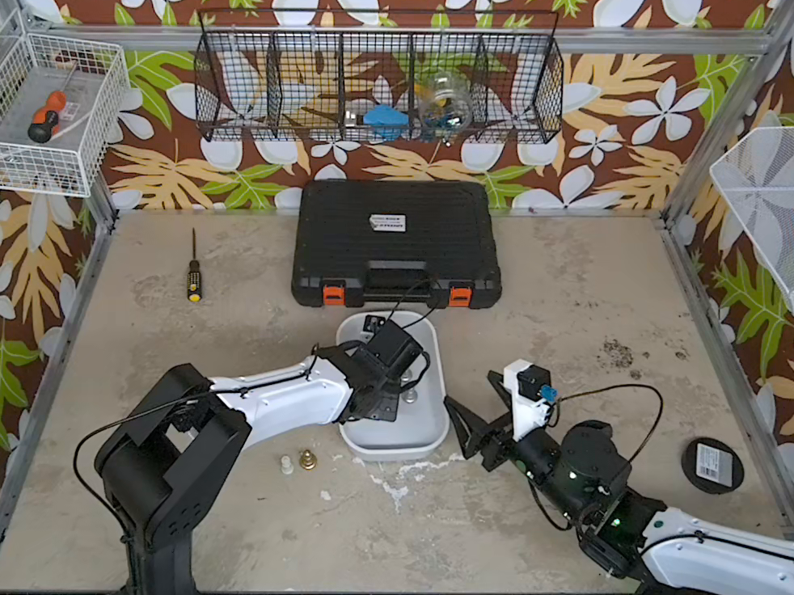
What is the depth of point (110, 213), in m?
1.249
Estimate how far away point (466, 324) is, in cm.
105.8
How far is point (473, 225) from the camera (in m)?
1.117
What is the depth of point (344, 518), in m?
0.855
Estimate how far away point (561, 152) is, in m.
1.159
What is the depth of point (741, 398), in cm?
102.0
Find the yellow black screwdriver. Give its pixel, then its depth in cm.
(194, 272), 111.2 cm
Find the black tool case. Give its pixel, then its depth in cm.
(369, 241), 110.3 cm
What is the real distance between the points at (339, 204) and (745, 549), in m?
0.856
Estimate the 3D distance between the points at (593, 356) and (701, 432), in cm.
19.5
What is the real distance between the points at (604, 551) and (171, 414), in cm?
47.3
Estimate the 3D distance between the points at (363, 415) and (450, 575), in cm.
28.6
